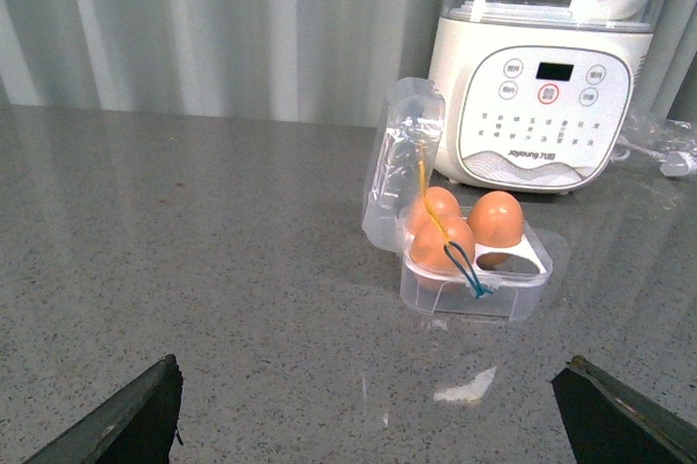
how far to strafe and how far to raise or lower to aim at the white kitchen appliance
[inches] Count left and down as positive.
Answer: -7.4, -0.9
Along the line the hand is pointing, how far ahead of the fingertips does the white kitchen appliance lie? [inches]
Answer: 15.6
